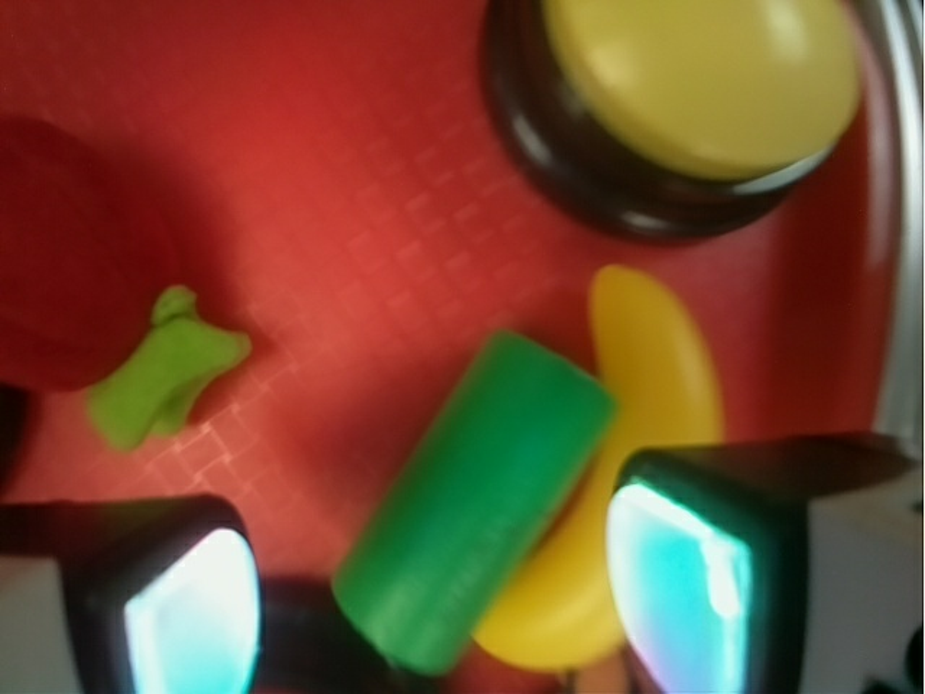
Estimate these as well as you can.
[request] How wide is the small mid-green cylinder at (474, 499) from the gripper's point of view?
[reply] Around 0.029 metres.
[request] In the actual world, the small mid-green cylinder at (474, 499) is how far from the yellow button at (701, 80)?
[reply] Around 0.086 metres.
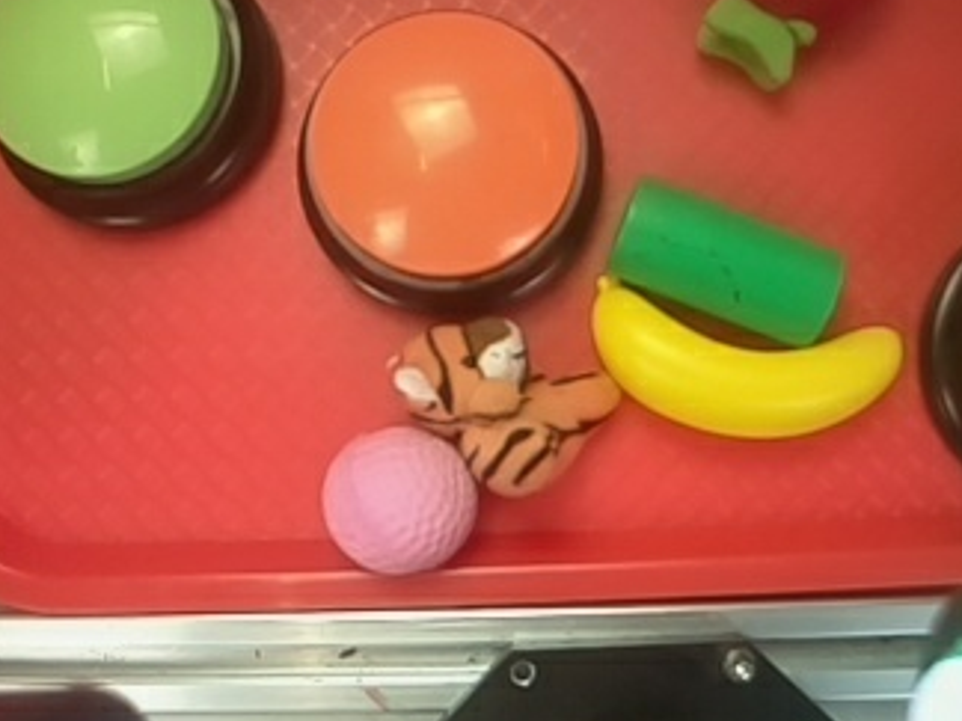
[request] How wide is the orange button at (446, 152) from the gripper's point of view?
[reply] Around 0.079 metres.
[request] In the actual world, the banana at (746, 378) is how far from the cylinder at (725, 256)?
[reply] Around 0.034 metres.
